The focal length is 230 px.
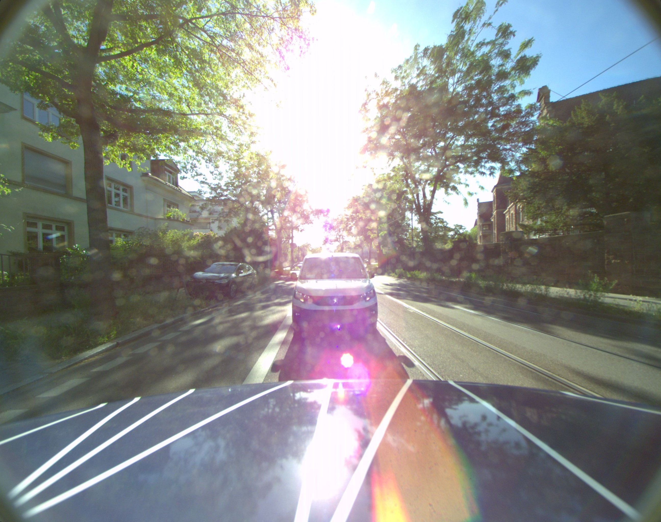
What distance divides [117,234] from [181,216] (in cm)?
529

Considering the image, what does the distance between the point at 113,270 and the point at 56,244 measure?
325 centimetres

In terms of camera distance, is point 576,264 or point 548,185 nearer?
point 576,264

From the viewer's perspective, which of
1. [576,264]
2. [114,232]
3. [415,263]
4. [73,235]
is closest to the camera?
[576,264]

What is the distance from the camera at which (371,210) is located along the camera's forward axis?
2683cm

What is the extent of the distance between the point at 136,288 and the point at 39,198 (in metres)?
7.10

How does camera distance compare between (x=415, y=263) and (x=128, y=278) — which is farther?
(x=415, y=263)

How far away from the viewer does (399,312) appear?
7368 millimetres

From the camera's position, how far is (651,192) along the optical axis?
449 inches

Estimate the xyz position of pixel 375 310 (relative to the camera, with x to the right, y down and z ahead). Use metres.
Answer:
(0.86, 0.92, 4.57)

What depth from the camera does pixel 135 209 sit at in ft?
54.3

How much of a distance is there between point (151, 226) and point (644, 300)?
26.6 meters

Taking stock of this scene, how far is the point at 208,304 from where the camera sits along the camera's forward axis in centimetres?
907

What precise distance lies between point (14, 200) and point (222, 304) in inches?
407

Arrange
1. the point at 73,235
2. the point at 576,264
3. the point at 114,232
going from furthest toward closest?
the point at 114,232, the point at 73,235, the point at 576,264

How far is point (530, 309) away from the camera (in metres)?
7.56

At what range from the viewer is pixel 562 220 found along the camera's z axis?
1683 cm

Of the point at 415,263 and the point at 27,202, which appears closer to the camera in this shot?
the point at 27,202

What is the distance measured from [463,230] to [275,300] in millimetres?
78926

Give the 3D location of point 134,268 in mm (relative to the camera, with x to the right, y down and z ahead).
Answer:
(-8672, 191, 10186)

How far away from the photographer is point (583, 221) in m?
17.0

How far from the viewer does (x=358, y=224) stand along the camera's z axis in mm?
43106

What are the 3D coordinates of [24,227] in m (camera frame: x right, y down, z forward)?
(-13.78, -1.63, 10.41)
